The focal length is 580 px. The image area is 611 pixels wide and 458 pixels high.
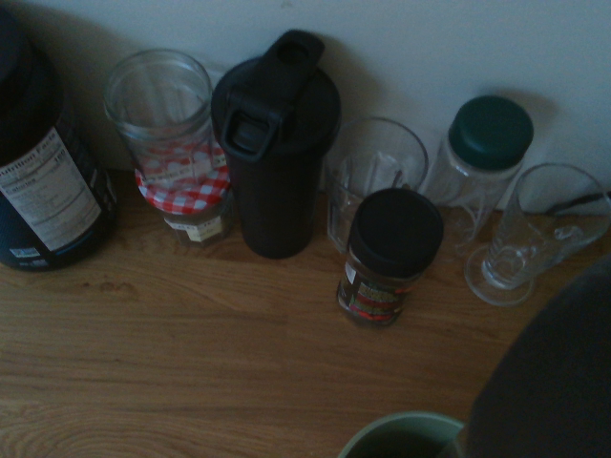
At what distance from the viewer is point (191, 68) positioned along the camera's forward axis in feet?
1.470

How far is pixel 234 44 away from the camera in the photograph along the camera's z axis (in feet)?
1.463

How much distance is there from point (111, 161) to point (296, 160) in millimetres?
276

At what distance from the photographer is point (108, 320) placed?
0.540m

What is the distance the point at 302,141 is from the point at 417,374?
261mm

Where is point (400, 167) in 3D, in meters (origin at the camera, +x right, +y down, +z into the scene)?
(0.082, -0.049, 0.505)

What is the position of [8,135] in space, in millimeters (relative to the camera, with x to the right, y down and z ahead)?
(-199, -59, 391)

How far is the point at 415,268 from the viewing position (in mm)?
410

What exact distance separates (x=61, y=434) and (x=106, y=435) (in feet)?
0.122

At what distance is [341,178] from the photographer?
0.519 metres

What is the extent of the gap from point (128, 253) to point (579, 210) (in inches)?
16.21

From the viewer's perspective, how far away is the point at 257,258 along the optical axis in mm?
578

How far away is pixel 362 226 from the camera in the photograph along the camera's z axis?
0.412 metres

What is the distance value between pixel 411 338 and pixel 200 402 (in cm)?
20.3

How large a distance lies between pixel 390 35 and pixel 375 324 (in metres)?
0.256

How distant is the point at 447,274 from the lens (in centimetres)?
58.3

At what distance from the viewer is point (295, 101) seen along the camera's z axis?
383mm

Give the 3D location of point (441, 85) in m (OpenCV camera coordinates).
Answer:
(0.108, -0.111, 0.466)
